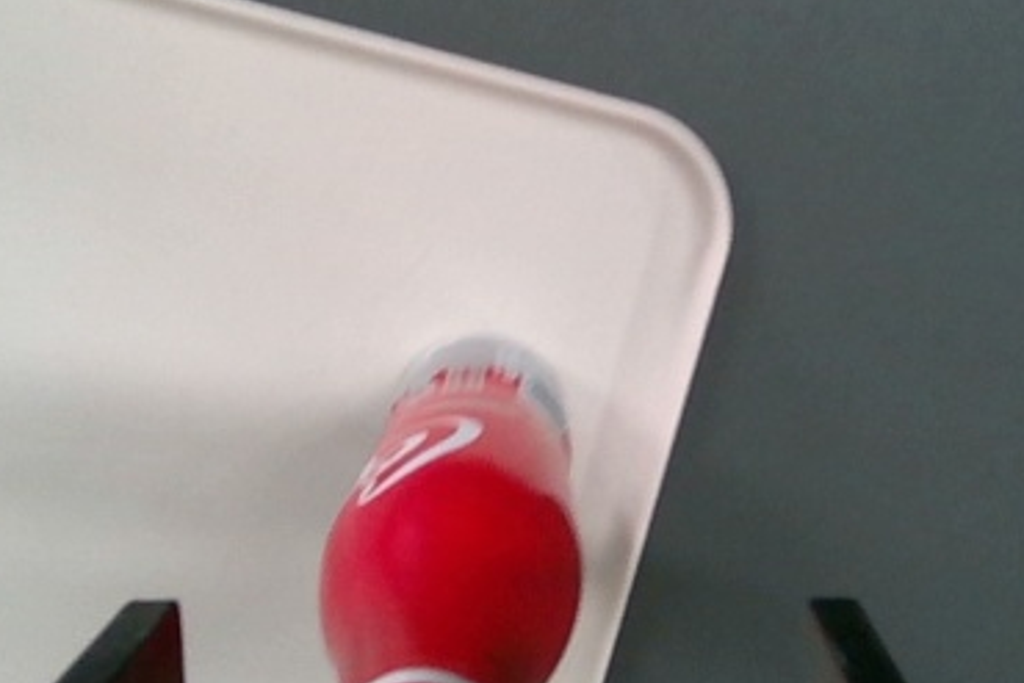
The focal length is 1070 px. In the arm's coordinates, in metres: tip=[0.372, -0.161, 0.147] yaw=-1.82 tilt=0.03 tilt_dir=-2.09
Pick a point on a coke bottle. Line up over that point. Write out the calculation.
Coke bottle: at (460, 665)
Where the gripper would land: (482, 619)
Gap right in the image ≈ -0.002 m
Gap up in the image ≈ -0.003 m
Image right, in the arm's axes = (cos(yaw), sin(yaw)) = (cos(-1.82), sin(-1.82)) = (-0.247, -0.969)
Image up, in the arm's axes = (-sin(yaw), cos(yaw)) = (0.969, -0.247)
Move = gap right × image right + gap up × image up = -0.002 × (-0.247, -0.969) + (-0.003) × (0.969, -0.247) = (-0.002, 0.003) m
Goal = tip + move = (0.372, -0.161) + (-0.002, 0.003) = (0.370, -0.158) m
Length of the move = √((-0.002)² + 0.003²) = 0.004 m
Lined up to begin with (within 0.02 m)? 0.004 < 0.02, so yes
